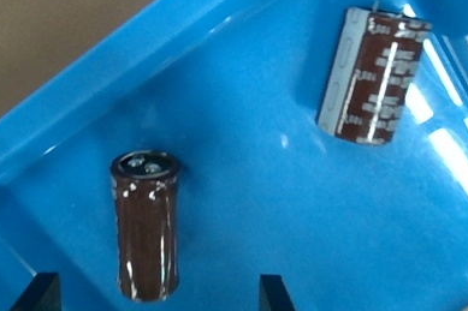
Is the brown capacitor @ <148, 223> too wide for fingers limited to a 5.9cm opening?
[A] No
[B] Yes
[A] No
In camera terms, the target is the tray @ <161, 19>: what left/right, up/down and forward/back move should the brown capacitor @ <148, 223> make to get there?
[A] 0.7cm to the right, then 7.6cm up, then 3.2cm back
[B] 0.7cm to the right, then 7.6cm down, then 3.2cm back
[A] 0.7cm to the right, then 7.6cm up, then 3.2cm back
